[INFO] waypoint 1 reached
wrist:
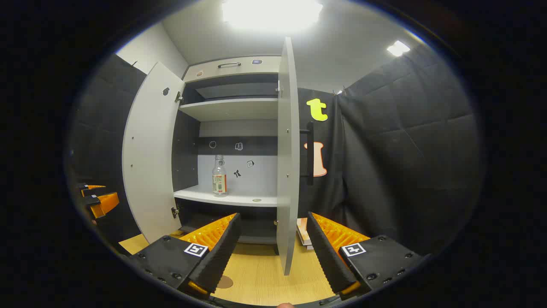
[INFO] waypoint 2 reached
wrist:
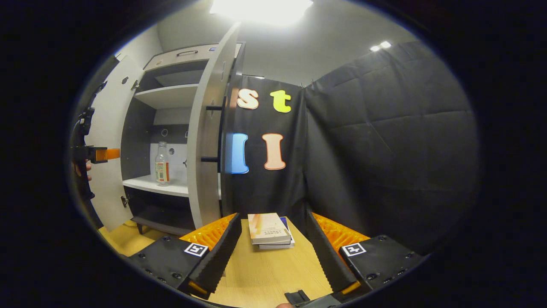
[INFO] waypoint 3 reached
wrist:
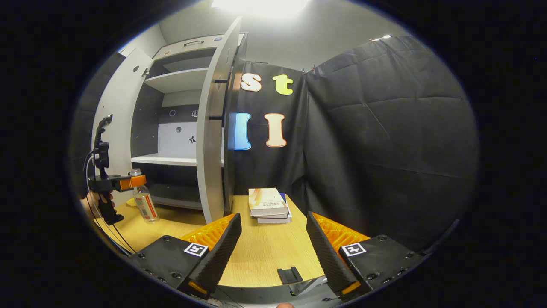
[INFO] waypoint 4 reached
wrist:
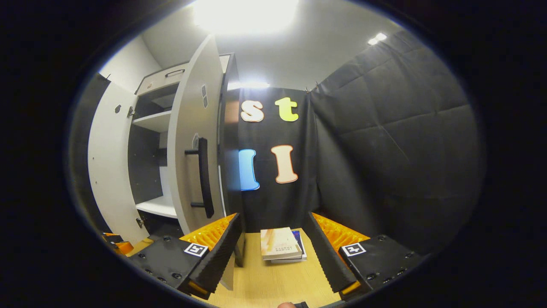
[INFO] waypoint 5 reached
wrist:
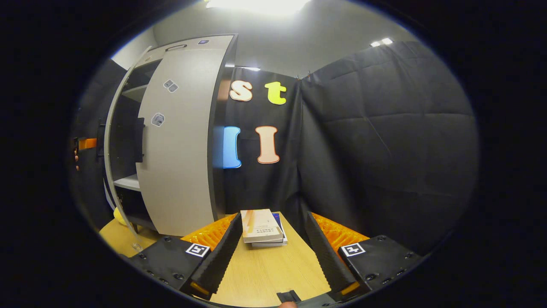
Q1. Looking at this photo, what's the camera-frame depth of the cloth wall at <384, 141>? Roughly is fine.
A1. 462 mm

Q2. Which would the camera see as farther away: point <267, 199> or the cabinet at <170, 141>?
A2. point <267, 199>

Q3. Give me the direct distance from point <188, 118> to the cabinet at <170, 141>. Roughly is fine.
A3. 97 mm

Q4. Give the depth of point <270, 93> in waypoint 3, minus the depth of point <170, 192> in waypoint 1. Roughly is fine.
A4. 554 mm

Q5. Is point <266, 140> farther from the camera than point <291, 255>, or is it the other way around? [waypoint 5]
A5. point <266, 140>

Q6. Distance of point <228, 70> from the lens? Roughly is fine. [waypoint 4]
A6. 389 mm

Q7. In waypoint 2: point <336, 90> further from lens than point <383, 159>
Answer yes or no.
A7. yes

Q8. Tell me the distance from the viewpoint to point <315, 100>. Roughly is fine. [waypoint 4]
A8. 1051 mm

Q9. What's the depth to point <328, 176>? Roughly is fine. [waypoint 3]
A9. 867 mm

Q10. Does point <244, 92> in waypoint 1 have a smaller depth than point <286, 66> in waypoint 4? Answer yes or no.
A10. yes

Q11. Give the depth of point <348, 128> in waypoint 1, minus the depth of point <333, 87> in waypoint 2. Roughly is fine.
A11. 200 mm

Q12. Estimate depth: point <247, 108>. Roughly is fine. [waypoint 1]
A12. 568 mm

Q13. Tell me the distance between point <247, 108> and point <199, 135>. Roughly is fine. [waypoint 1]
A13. 400 mm

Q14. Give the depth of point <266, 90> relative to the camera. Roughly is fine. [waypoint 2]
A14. 1064 mm

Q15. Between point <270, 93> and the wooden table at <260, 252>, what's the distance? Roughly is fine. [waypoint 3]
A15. 1186 mm

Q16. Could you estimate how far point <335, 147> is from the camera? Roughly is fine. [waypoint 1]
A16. 1070 mm

